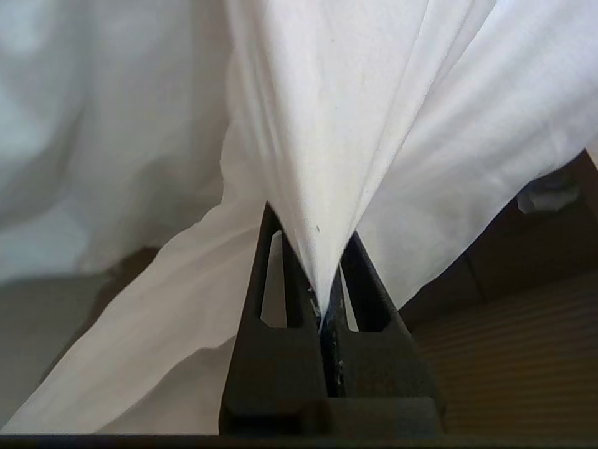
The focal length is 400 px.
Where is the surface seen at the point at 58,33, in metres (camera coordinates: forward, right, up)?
(0.148, -0.091, 0.072)

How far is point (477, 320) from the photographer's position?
0.593 m

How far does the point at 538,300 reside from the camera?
520mm

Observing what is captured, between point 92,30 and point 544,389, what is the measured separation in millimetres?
597

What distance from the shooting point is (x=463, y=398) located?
61.5cm

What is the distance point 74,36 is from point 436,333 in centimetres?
63.9

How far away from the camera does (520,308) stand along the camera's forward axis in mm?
538

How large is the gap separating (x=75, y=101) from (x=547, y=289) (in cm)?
55.0

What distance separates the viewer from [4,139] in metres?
0.167

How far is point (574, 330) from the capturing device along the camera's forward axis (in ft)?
1.584

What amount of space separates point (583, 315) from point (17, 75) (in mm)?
567

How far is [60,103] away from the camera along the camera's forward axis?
0.169 metres

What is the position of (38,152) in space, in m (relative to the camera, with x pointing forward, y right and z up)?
(0.179, -0.120, 0.033)

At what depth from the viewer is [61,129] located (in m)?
0.179

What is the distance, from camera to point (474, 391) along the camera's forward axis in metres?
0.600

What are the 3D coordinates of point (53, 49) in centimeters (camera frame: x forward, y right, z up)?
(15.2, -9.6, 6.8)

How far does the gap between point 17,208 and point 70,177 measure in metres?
0.034
